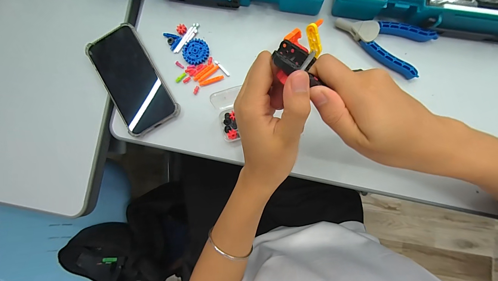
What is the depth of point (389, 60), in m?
0.295
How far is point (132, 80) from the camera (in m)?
0.320
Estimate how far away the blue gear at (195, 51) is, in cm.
32.9
